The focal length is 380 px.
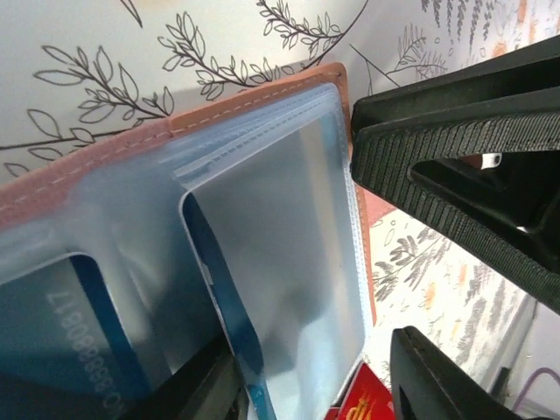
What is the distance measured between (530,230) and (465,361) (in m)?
0.255

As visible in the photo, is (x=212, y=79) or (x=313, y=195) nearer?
(x=212, y=79)

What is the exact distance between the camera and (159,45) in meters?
0.073

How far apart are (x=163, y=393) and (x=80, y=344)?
0.016 meters

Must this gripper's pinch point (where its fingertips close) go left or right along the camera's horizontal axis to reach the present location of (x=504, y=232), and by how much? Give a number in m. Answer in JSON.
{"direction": "right", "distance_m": 0.051}

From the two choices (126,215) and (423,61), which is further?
(423,61)

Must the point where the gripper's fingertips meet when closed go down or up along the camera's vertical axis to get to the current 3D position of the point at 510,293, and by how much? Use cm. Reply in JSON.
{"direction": "down", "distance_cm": 6.1}

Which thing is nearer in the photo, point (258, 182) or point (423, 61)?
point (258, 182)

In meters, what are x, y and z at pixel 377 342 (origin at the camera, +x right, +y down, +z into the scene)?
(0.045, 0.061, 0.170)

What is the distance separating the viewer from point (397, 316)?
0.596 ft

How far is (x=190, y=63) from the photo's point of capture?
7.8cm

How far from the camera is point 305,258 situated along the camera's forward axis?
107 mm

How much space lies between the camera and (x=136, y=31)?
0.228 feet

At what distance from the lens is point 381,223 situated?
150 mm

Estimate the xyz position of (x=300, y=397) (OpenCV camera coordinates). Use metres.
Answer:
(0.007, 0.059, 0.118)

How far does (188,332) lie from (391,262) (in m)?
0.109

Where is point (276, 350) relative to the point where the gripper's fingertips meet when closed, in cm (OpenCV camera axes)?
(-1.1, 0.4, 0.9)

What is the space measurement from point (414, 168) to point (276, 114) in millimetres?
41

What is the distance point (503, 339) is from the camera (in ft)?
1.436

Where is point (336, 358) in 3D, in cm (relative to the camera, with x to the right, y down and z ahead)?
(2.1, 5.4, 13.6)

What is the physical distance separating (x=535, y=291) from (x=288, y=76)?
8.9 cm

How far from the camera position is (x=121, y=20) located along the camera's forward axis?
0.067 m

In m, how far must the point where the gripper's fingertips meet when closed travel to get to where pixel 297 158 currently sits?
0.048

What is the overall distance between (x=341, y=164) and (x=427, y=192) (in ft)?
0.092

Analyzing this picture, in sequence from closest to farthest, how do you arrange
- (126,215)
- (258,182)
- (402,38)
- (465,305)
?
(126,215), (258,182), (402,38), (465,305)

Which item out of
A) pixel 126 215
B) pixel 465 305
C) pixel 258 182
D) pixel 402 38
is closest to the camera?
pixel 126 215

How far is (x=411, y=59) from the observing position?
142mm
